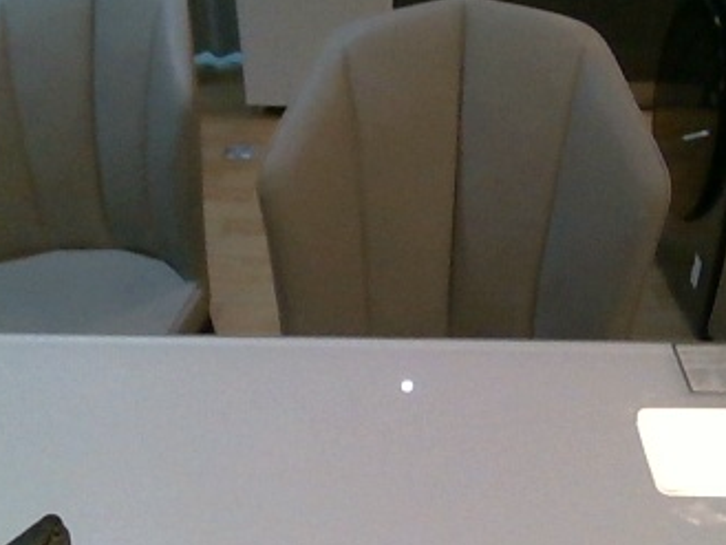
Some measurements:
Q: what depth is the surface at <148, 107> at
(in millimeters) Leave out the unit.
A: 1344
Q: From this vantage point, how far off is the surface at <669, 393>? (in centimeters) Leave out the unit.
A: 72.9
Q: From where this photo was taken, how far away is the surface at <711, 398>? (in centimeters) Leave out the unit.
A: 72.2
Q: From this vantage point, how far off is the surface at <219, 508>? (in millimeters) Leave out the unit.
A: 613
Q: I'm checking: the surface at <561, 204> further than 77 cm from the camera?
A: yep
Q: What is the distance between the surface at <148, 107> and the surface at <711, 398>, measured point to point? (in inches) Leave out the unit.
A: 37.0
